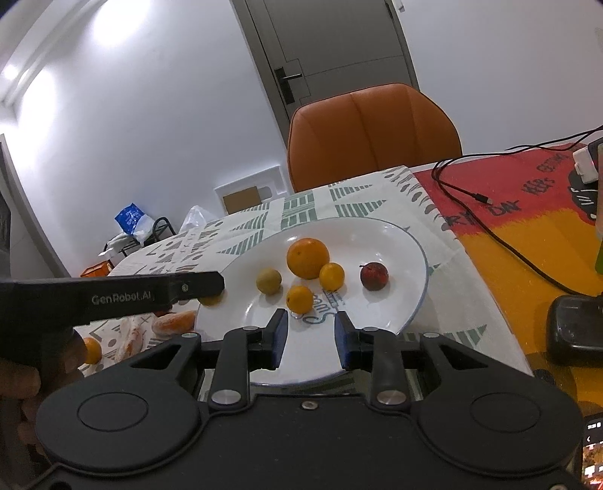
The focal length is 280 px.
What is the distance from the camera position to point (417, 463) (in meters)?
0.036

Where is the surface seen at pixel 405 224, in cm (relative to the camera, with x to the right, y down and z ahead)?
(11.2, -2.8, 31.6)

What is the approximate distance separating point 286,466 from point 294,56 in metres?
1.731

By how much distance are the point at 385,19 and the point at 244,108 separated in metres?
1.021

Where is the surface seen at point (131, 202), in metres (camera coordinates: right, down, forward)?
(-1.348, -0.346, 1.807)

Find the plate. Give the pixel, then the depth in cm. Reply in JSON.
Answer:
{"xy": [377, 241], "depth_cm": 26.8}

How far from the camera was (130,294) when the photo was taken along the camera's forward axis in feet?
0.374

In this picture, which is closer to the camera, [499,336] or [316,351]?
[499,336]

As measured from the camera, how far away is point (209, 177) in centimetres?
172.7

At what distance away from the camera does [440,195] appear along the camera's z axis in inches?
14.61

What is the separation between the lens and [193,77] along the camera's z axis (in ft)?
4.552

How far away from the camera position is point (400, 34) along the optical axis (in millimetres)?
1226

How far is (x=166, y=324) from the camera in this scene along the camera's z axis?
0.277 metres

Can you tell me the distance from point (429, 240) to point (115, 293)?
26.4cm

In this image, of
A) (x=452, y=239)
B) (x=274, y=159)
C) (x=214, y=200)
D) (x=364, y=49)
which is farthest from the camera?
(x=214, y=200)

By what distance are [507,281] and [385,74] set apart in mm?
1593

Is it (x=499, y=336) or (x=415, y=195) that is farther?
(x=415, y=195)

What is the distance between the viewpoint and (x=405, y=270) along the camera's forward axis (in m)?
0.222
